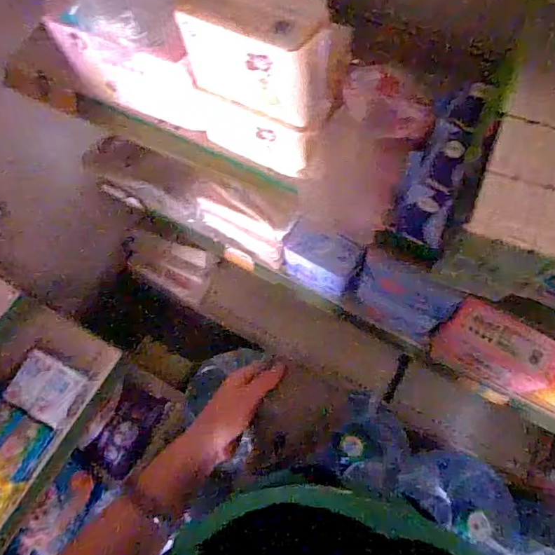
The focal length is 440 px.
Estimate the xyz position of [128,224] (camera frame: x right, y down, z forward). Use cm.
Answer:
(-41.0, -14.3, 123.0)

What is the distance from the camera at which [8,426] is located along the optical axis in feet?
3.018

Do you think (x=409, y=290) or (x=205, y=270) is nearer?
(x=409, y=290)

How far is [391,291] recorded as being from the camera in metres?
0.890

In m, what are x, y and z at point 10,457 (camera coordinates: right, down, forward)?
(-0.560, 0.380, 0.914)

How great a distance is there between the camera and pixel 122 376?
127.4 centimetres

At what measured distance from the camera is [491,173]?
0.336 metres

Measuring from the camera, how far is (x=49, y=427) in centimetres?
92.4

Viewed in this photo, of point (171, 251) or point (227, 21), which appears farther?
point (171, 251)

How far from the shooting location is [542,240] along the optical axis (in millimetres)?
312

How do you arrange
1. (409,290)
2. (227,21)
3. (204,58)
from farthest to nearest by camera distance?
(409,290) → (204,58) → (227,21)

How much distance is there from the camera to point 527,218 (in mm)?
320

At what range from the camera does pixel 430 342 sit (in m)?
0.940

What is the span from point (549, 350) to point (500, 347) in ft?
0.266

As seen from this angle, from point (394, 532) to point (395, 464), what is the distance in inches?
5.51

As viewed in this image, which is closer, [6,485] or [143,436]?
[6,485]

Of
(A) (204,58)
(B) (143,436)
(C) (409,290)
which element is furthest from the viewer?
(B) (143,436)

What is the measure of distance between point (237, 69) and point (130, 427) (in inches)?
41.52

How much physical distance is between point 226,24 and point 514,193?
350 mm

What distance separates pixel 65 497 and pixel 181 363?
1.648 ft

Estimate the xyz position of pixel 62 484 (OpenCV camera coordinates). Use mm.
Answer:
(-549, 529, 1103)

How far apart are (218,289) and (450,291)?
795 millimetres

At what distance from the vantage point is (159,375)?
142.8 centimetres
